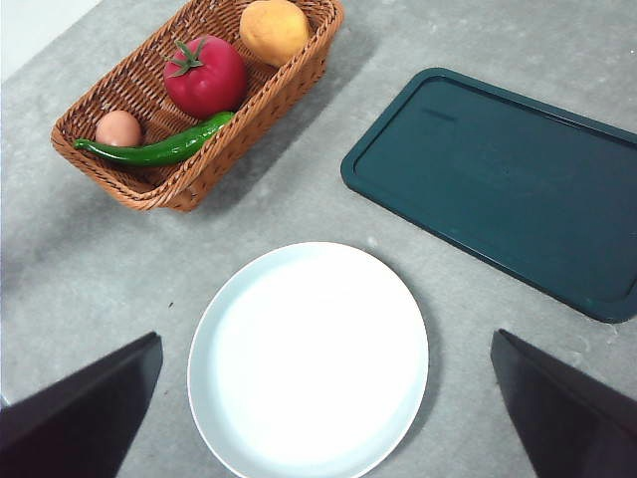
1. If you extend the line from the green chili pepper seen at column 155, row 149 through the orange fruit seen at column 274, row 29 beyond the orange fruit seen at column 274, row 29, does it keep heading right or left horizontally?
right
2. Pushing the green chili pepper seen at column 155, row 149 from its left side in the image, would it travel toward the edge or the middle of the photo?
the middle
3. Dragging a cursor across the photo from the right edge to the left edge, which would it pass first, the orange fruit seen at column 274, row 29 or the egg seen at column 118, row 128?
the orange fruit
